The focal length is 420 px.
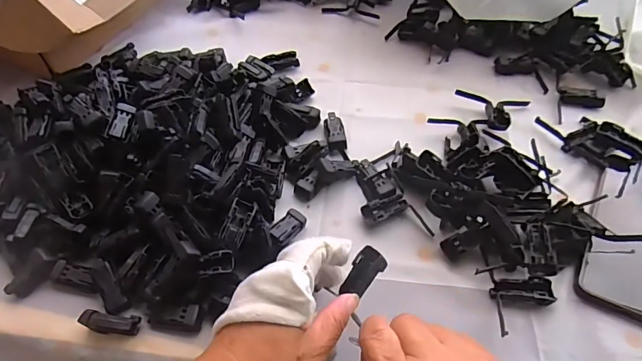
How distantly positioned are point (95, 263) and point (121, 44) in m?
0.342

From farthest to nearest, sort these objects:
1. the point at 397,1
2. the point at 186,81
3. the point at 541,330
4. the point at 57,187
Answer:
the point at 397,1 > the point at 186,81 > the point at 57,187 > the point at 541,330

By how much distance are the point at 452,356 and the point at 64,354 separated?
1.026ft

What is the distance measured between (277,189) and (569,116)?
336mm

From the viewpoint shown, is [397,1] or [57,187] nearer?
[57,187]

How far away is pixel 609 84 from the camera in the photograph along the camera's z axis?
51.9 centimetres

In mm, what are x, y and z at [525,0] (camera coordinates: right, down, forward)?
(236, -208, 521)

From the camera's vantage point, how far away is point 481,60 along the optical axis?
1.803 feet

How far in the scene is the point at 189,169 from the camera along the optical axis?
0.389 metres

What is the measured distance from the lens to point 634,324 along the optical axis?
0.353 metres

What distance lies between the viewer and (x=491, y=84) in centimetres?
52.2

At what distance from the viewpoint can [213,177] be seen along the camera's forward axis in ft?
1.290

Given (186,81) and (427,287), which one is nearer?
(427,287)

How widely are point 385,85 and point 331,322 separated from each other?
329mm

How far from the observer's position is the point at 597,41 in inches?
21.49

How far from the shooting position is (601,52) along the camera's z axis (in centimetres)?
52.2

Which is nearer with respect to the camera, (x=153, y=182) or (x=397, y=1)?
(x=153, y=182)

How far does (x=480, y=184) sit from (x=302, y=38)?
315mm

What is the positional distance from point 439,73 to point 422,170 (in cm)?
18.7

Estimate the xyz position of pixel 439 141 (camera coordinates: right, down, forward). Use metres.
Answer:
(0.128, -0.042, 0.473)

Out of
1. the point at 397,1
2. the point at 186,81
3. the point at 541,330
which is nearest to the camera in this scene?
the point at 541,330

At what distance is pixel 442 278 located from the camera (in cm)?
38.3

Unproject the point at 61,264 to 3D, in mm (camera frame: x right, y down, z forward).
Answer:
(-237, 77, 370)
